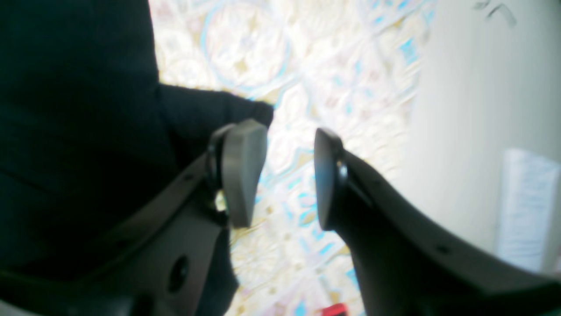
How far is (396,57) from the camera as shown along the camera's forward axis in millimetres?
294

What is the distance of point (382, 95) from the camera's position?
0.286m

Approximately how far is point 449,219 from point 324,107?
0.228m

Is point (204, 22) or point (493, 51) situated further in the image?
point (493, 51)

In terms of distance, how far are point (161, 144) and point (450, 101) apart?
0.356 meters

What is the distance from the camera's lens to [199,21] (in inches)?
8.86

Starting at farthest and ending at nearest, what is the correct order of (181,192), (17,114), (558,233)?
(558,233) > (17,114) > (181,192)

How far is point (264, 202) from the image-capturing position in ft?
0.786

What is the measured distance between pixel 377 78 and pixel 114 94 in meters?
0.270

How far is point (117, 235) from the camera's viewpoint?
0.060m

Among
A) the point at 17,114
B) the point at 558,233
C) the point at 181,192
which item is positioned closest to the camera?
the point at 181,192

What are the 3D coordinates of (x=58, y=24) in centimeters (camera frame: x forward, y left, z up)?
(18.8, 17.7, 10.6)

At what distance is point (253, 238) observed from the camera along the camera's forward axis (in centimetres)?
23.4

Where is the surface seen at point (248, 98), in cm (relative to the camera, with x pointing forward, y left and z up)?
(23.7, 3.2, 5.9)

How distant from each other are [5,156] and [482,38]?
0.554 m

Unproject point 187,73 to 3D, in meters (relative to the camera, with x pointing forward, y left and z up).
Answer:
(0.221, 0.086, 0.078)

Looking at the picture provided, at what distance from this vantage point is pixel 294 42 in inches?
9.97

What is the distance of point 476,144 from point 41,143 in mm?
483

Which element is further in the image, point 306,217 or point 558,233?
point 558,233

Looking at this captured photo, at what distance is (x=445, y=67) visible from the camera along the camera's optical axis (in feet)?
1.048

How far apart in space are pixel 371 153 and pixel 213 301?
222mm

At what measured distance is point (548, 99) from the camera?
0.393m

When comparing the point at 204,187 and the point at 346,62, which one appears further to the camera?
the point at 346,62
